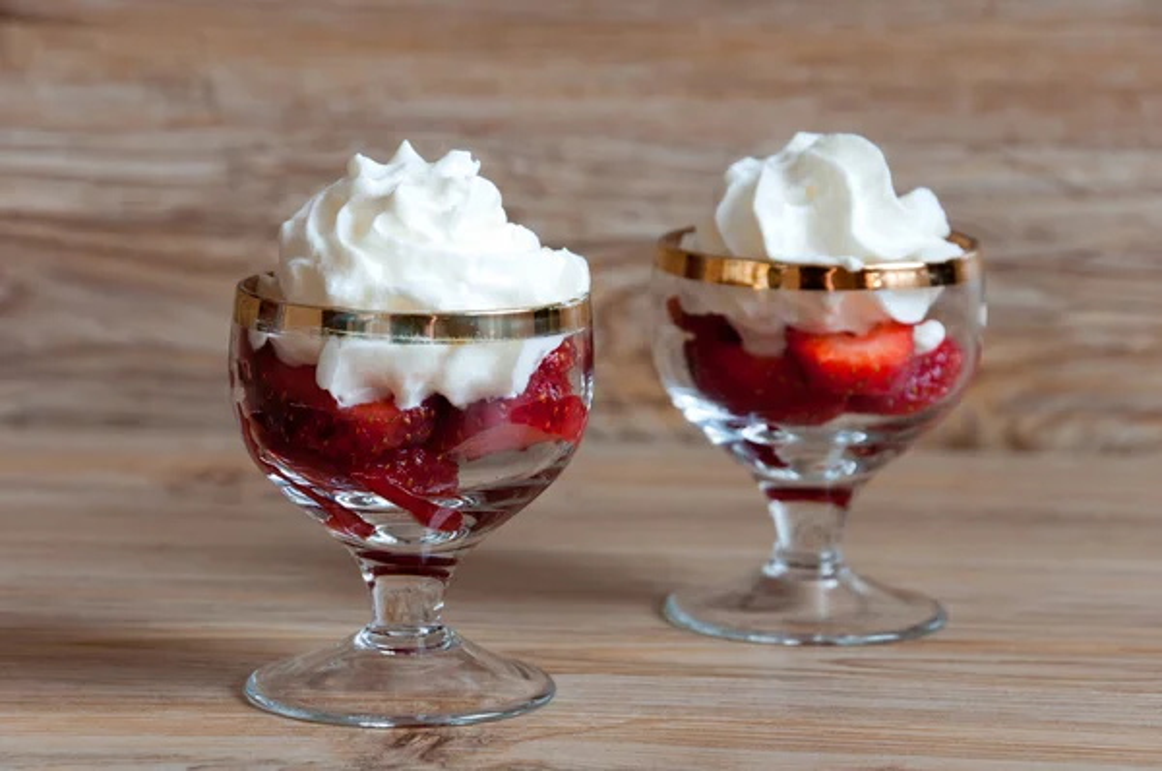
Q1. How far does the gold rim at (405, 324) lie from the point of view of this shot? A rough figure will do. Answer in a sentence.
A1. From where the picture was taken, the gold rim at (405, 324) is about 0.63 meters away.

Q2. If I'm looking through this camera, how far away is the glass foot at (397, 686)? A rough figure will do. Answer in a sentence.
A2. The range from the camera to the glass foot at (397, 686) is 0.66 meters.

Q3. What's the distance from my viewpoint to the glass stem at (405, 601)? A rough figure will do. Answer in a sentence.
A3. The distance from the camera to the glass stem at (405, 601) is 0.68 meters.

